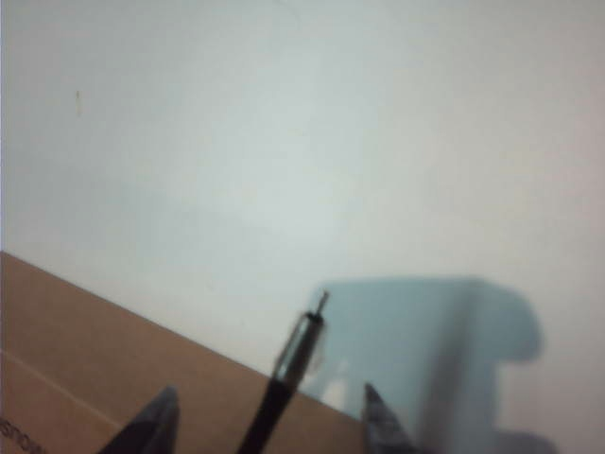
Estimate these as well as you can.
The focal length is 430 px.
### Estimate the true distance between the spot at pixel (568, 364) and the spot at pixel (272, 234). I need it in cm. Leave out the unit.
12.1

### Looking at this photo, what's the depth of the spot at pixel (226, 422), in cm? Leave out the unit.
14.6

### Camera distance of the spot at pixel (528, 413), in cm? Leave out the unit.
14.7

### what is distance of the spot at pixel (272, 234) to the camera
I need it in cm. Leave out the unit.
19.1

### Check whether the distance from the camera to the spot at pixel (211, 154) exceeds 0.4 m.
No

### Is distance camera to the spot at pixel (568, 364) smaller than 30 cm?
Yes

